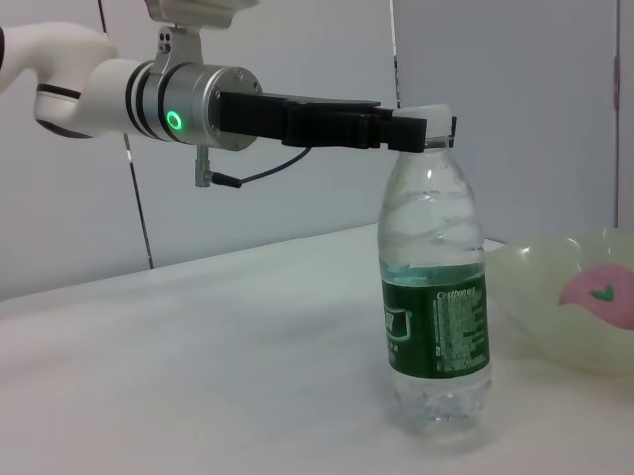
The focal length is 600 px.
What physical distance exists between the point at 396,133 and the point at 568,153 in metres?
0.356

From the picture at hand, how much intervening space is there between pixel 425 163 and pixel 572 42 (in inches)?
13.72

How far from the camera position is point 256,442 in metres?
0.377

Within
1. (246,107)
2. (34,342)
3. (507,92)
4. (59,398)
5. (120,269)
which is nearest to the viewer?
(246,107)

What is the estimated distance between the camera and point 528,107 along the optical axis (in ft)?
2.165

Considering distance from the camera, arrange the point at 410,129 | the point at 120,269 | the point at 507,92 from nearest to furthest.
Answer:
the point at 410,129 < the point at 507,92 < the point at 120,269

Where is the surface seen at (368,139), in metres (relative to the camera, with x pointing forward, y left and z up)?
(0.346, -0.025, 0.058)

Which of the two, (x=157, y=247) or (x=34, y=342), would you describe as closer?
(x=34, y=342)

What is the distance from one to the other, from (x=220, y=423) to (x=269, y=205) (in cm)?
49.0

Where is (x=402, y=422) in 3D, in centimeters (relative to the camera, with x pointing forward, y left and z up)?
(38.3, -5.0, -11.6)

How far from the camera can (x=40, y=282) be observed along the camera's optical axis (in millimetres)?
774

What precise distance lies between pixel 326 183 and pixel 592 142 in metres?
0.395

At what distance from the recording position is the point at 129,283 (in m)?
0.752

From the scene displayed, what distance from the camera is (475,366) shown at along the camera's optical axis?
0.345 metres

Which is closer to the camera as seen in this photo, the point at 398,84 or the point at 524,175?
the point at 524,175

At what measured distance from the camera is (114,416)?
43.0cm

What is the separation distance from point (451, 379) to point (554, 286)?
23.0 cm

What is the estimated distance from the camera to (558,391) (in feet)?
1.309

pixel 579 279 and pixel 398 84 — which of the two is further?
pixel 398 84

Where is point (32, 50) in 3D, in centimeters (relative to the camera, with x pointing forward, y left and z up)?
(44.7, 21.5, 13.9)

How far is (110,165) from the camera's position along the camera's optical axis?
2.544 ft

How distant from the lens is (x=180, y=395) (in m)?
0.449

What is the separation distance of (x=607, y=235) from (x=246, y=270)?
0.412 metres
